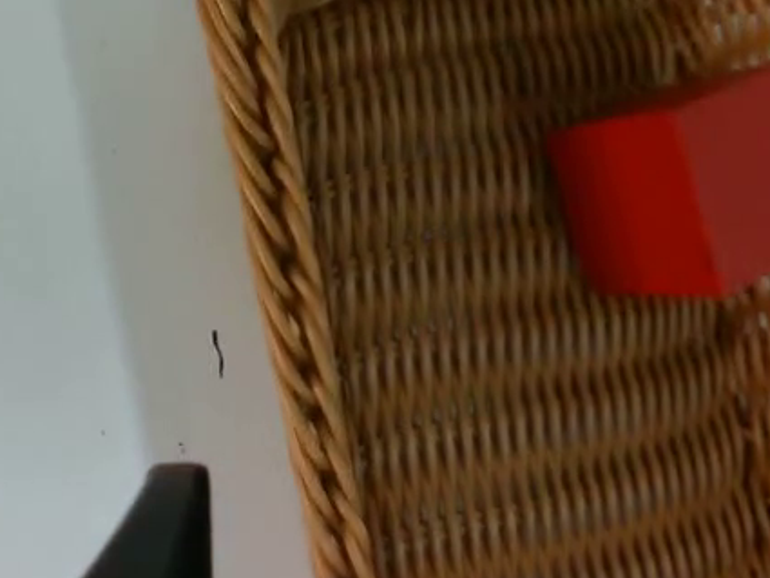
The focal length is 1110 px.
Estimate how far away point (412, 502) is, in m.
0.305
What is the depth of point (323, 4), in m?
0.306
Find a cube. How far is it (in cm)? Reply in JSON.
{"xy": [689, 187], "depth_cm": 27.3}
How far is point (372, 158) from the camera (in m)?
0.307
